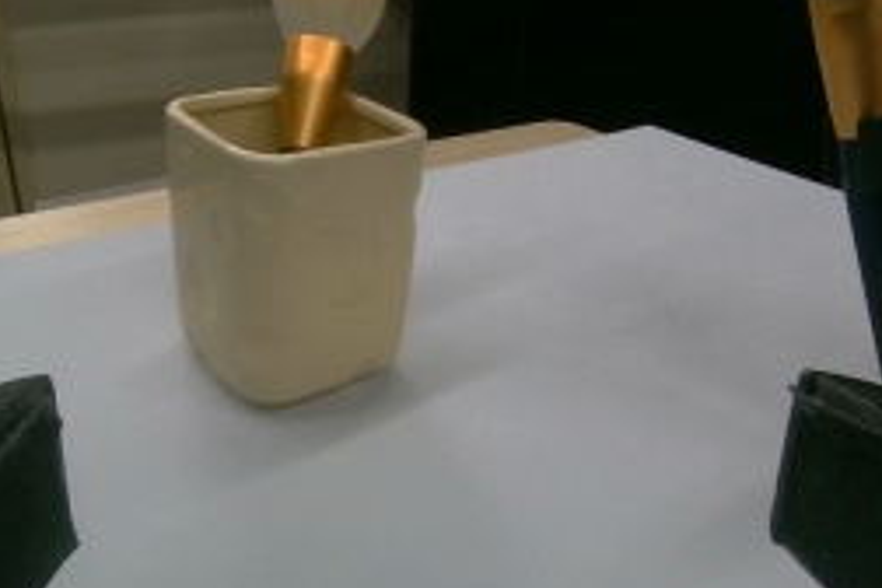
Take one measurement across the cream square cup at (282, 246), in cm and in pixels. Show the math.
True size ≈ 9.4 cm
Edges: (176, 246), (411, 246)
Size in the image = 411 - 176 = 235 px
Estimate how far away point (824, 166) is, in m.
1.030
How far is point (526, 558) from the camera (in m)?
0.255
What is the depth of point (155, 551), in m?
0.248
